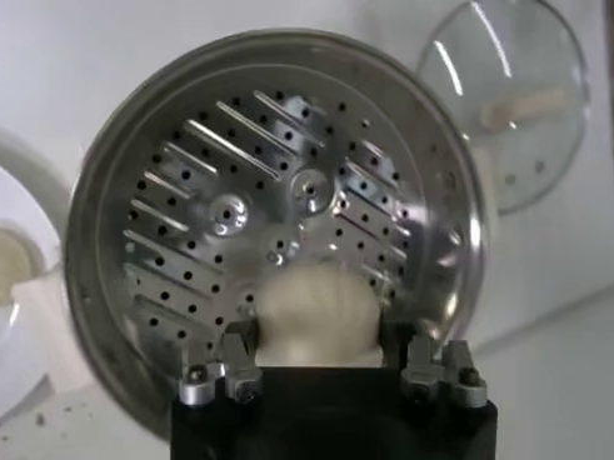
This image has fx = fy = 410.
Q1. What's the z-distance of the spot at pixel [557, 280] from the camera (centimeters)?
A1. 63.0 cm

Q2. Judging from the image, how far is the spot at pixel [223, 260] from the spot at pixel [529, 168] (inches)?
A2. 18.2 in

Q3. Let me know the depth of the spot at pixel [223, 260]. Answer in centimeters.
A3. 32.9 cm

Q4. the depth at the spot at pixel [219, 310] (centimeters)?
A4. 33.4 cm

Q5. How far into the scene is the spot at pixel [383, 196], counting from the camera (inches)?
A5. 14.1 in

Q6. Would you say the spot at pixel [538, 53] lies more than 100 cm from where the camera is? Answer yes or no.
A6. no

